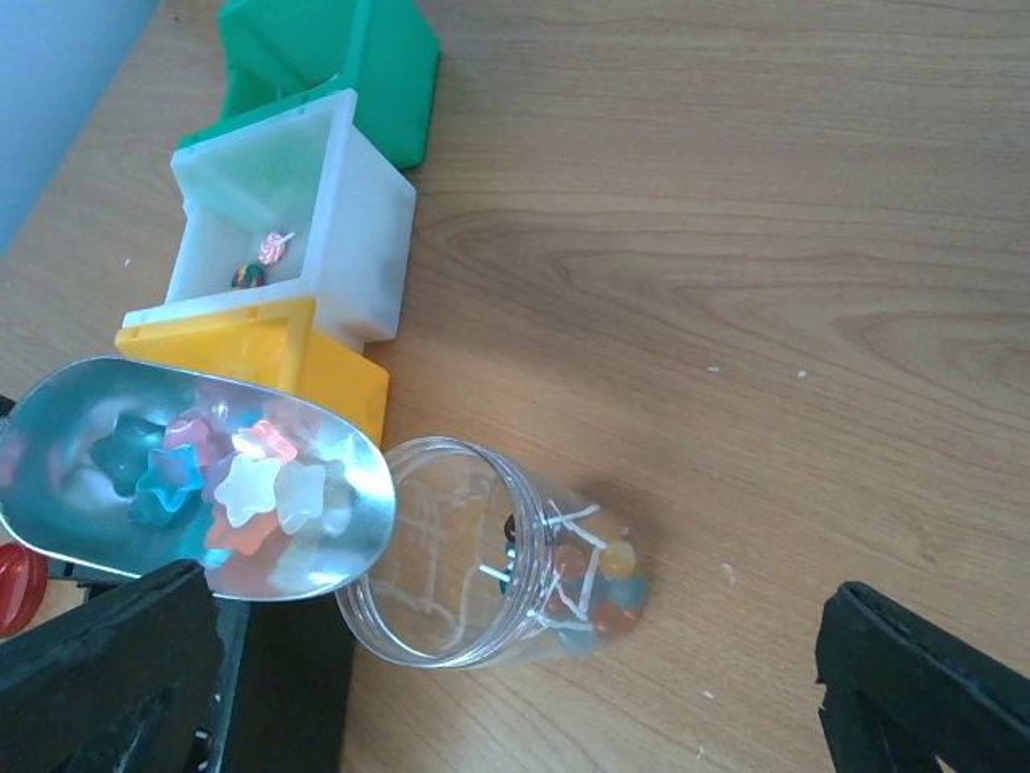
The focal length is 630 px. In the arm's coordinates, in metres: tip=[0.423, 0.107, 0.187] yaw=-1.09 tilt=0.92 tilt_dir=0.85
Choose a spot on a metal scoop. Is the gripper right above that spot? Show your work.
Metal scoop: pixel (84, 438)
Where the gripper would land: (717, 630)
Error right in the picture ≈ -0.152 m
Error up in the picture ≈ 0.049 m
Picture right, in the arm's axes = (cos(yaw), sin(yaw)) = (cos(-1.09), sin(-1.09)) = (0.462, -0.887)
Picture up, in the arm's axes = (-sin(yaw), cos(yaw)) = (0.887, 0.462)
Move = error right · picture right + error up · picture up = -0.152 · (0.462, -0.887) + 0.049 · (0.887, 0.462) = (-0.027, 0.157) m
Target = tip + move = (0.423, 0.107) + (-0.027, 0.157) = (0.396, 0.264) m
Length of the move = √((-0.027)² + 0.157²) = 0.159 m
Lined up (within 0.02 m)? 0.159 ≥ 0.02, so no
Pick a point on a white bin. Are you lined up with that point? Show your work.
White bin: pixel (298, 169)
Where the gripper would land: (717, 630)
Error right in the picture ≈ -0.216 m
Error up in the picture ≈ 0.263 m
Picture right, in the arm's axes = (cos(yaw), sin(yaw)) = (cos(-1.09), sin(-1.09)) = (0.462, -0.887)
Picture up, in the arm's axes = (-sin(yaw), cos(yaw)) = (0.887, 0.462)
Move = error right · picture right + error up · picture up = -0.216 · (0.462, -0.887) + 0.263 · (0.887, 0.462) = (0.133, 0.313) m
Target = tip + move = (0.423, 0.107) + (0.133, 0.313) = (0.556, 0.420) m
Length of the move = √(0.133² + 0.313²) = 0.340 m
Lined up (within 0.02 m)? 0.340 ≥ 0.02, so no
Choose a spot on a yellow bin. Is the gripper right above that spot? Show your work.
Yellow bin: pixel (266, 345)
Where the gripper would land: (717, 630)
Error right in the picture ≈ -0.183 m
Error up in the picture ≈ 0.123 m
Picture right, in the arm's axes = (cos(yaw), sin(yaw)) = (cos(-1.09), sin(-1.09)) = (0.462, -0.887)
Picture up, in the arm's axes = (-sin(yaw), cos(yaw)) = (0.887, 0.462)
Move = error right · picture right + error up · picture up = -0.183 · (0.462, -0.887) + 0.123 · (0.887, 0.462) = (0.025, 0.219) m
Target = tip + move = (0.423, 0.107) + (0.025, 0.219) = (0.448, 0.326) m
Length of the move = √(0.025² + 0.219²) = 0.220 m
Lined up (within 0.02 m)? 0.220 ≥ 0.02, so no
